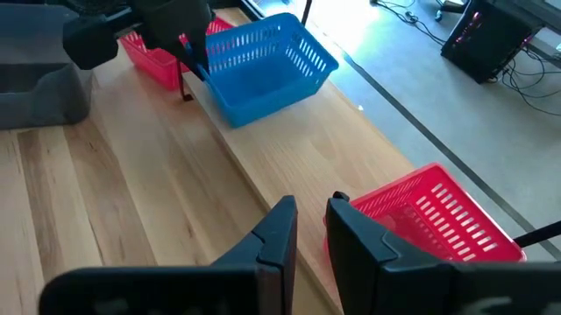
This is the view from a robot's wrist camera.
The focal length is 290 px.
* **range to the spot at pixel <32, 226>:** 10.9 in
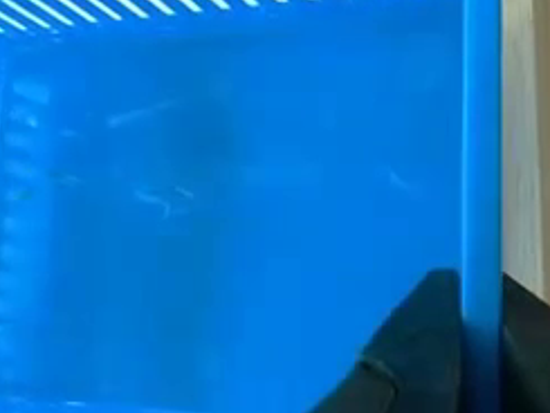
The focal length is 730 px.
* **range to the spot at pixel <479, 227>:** 3.4 in
